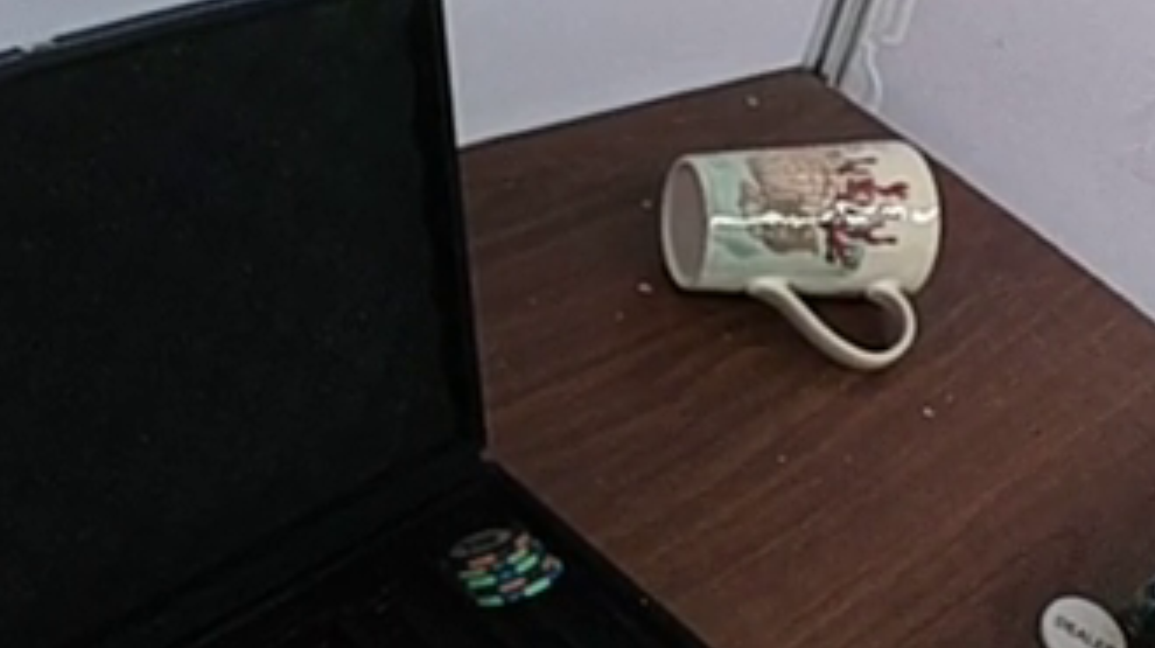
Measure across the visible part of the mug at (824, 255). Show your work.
Physical size ≈ 15.3 cm
Endpoints: (666, 255), (936, 255)
Apparent size = 936 − 666 = 270 px
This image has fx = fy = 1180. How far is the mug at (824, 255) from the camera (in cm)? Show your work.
Depth = focal length × physical size ÷ apparent size = 1180 × 15.3 ÷ 270 = 66.9 cm
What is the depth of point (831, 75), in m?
0.962
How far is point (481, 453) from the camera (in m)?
0.491
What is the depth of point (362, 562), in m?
0.449
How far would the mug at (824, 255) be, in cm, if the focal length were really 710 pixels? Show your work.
Depth = focal length × physical size ÷ apparent size = 710 × 15.3 ÷ 270 = 40.2 cm
